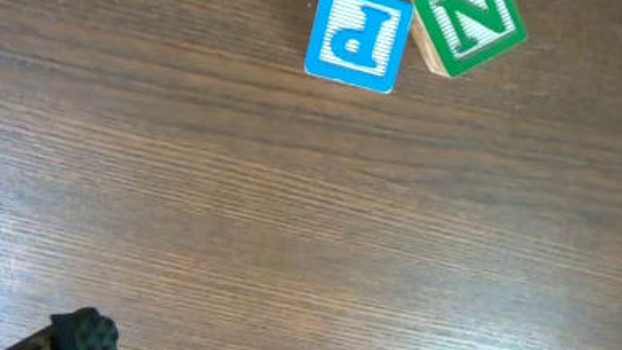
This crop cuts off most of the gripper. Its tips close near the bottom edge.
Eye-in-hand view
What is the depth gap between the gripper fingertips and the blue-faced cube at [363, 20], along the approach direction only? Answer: 98 mm.
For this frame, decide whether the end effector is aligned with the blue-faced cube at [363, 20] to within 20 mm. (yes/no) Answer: No.
